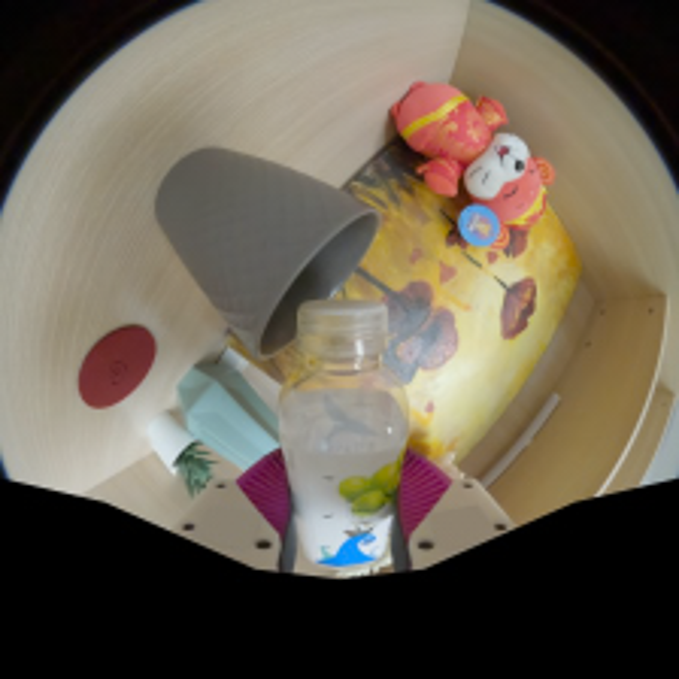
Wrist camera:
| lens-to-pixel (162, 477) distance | 292 mm |
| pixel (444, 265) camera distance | 309 mm |
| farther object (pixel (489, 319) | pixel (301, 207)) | pixel (489, 319) |
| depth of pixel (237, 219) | 84 mm |
